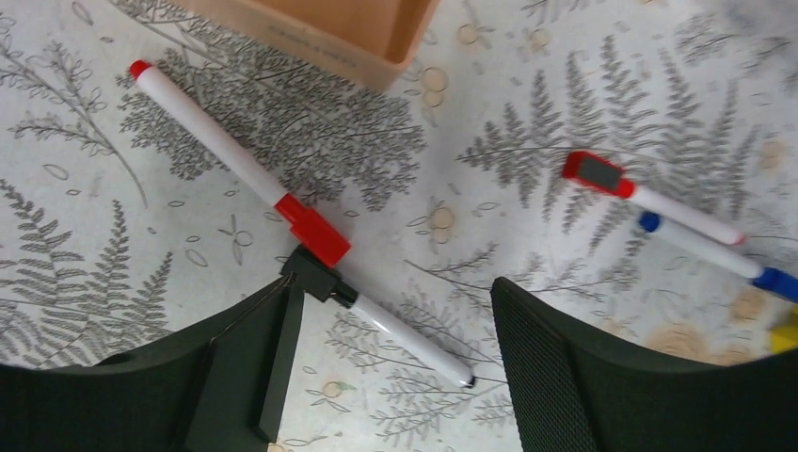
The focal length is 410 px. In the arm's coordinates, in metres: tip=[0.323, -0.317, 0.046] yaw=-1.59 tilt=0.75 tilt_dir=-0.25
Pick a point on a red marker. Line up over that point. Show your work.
Red marker: at (317, 234)
Going straight down, the gripper lands at: (380, 261)
Gap right in the image ≈ -0.028 m
Gap up in the image ≈ 0.015 m
Image right, in the arm's axes = (cos(yaw), sin(yaw)) = (cos(-1.59), sin(-1.59)) = (-0.019, -1.000)
Image up, in the arm's axes = (-sin(yaw), cos(yaw)) = (1.000, -0.019)
Move = gap right × image right + gap up × image up = -0.028 × (-0.019, -1.000) + 0.015 × (1.000, -0.019) = (0.016, 0.028) m
New position = tip + move = (0.323, -0.317) + (0.016, 0.028) = (0.339, -0.289) m
Distance to move = √(0.016² + 0.028²) = 0.032 m
Already lined up (within 0.02 m)? 0.032 ≥ 0.02, so no
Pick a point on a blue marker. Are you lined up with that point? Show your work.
Blue marker: at (769, 278)
Going straight down, the gripper lands at: (380, 261)
Gap right in the image ≈ 0.201 m
Gap up in the image ≈ -0.014 m
Image right, in the arm's axes = (cos(yaw), sin(yaw)) = (cos(-1.59), sin(-1.59)) = (-0.019, -1.000)
Image up, in the arm's axes = (-sin(yaw), cos(yaw)) = (1.000, -0.019)
Move = gap right × image right + gap up × image up = 0.201 × (-0.019, -1.000) + (-0.014) × (1.000, -0.019) = (-0.018, -0.201) m
New position = tip + move = (0.323, -0.317) + (-0.018, -0.201) = (0.305, -0.518) m
Distance to move = √((-0.018)² + (-0.201)²) = 0.202 m
Lined up (within 0.02 m)? 0.202 ≥ 0.02, so no
